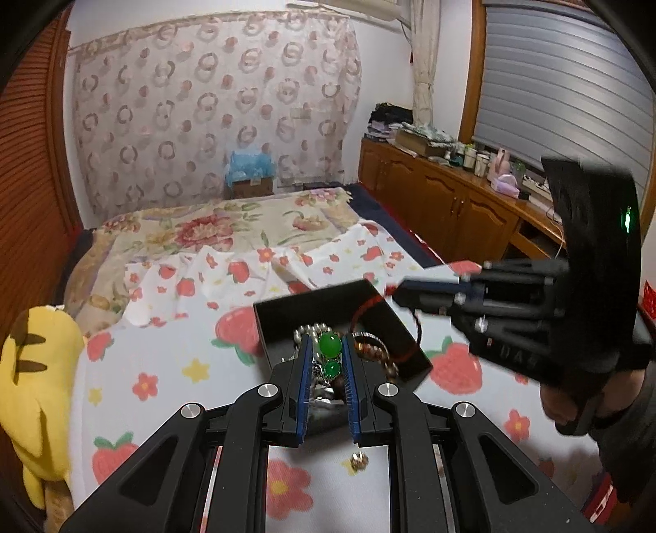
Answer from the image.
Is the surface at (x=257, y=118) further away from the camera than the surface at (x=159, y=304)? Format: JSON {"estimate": true}
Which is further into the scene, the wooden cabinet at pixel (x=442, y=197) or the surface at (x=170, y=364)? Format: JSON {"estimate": "wooden cabinet at pixel (x=442, y=197)"}
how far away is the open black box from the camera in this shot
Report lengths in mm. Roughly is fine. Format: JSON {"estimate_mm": 252}
